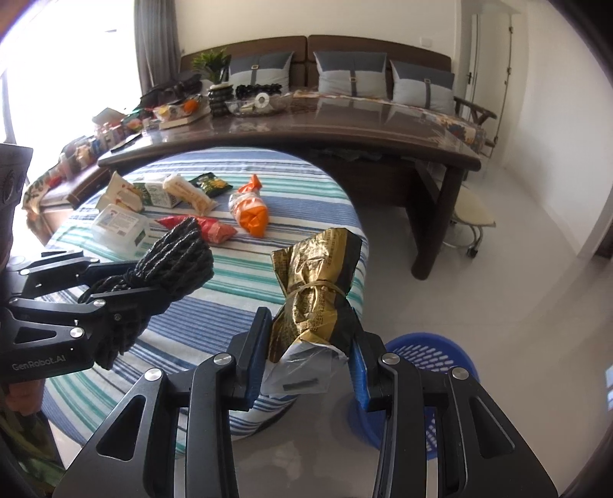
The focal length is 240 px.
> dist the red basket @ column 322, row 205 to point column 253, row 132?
Red basket not visible
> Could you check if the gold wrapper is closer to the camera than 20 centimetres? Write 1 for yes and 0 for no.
1
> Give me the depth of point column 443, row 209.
About 61 centimetres
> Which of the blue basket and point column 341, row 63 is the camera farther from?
Point column 341, row 63
